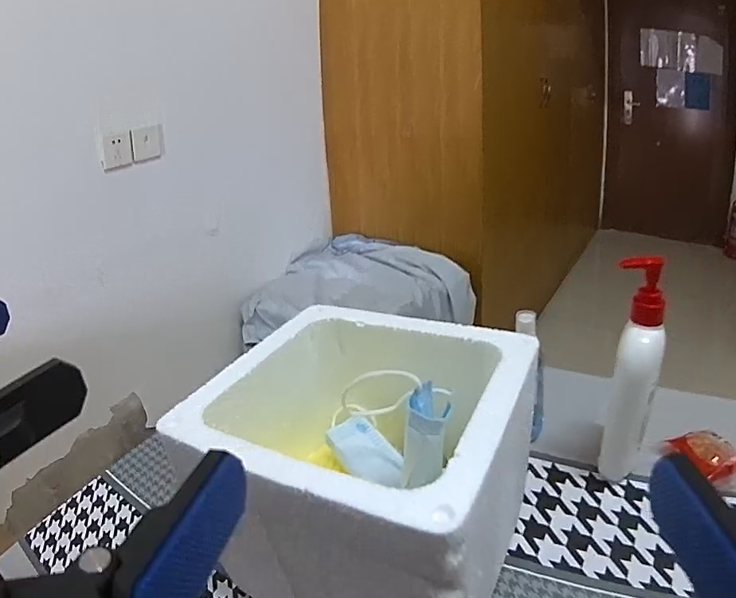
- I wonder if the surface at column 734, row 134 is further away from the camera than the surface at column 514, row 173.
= yes
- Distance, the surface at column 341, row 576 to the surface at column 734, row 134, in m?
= 3.84
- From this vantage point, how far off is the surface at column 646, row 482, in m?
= 0.36
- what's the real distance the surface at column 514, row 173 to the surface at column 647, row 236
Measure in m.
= 2.35
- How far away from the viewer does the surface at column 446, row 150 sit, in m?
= 1.44
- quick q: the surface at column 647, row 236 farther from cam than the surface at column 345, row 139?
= yes
